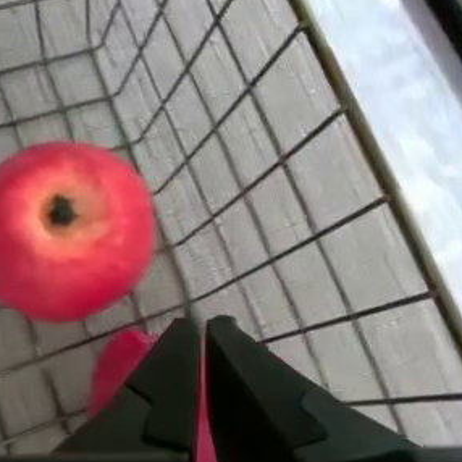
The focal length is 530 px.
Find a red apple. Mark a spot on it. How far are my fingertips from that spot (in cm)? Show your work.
Where the fingertips would meet: at (212, 345), depth ≈ 10.9 cm
Red apple: at (62, 212), depth ≈ 18.3 cm
Ahead = object depth - fingertip depth = 18.3 - 10.9 = 7.4 cm
Right of the fingertips ≈ -4.5 cm
Down from the fingertips ≈ -3.4 cm
Distance = √(ahead² + right² + down²) = √(7.4² + (-4.5)² + (-3.4)²) = 9.3 cm
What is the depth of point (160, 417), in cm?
6.5
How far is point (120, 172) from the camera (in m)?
0.196
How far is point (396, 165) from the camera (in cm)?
28.9
